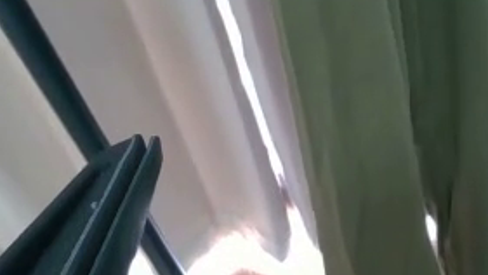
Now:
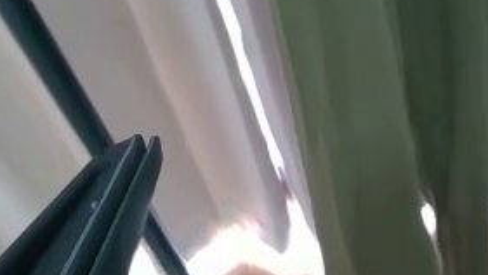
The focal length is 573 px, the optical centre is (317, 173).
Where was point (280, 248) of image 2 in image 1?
[280, 256]
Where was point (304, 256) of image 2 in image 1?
[305, 265]
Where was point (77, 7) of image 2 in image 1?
[77, 16]
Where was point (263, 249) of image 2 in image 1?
[262, 257]
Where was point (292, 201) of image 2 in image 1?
[292, 208]
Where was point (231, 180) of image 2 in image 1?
[231, 188]
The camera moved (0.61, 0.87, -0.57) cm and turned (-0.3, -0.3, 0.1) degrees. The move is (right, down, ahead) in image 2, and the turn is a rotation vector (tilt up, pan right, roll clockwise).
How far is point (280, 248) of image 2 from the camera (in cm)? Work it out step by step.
Match in image 1: (280, 256)
Lens distortion: small
Corrected for the turn = (280, 256) rotated by (0.3, 0.3, -0.1) degrees = (283, 253)
Disparity in y = 253 − 248 = 5 px, too small to triangulate
Estimated depth ≈ 98.9 cm
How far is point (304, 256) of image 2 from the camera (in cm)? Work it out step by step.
Match in image 1: (305, 265)
Lens distortion: small
Corrected for the turn = (305, 265) rotated by (0.3, 0.3, -0.1) degrees = (308, 262)
Disparity in y = 262 − 256 = 6 px, too small to triangulate
Estimated depth ≈ 99.5 cm
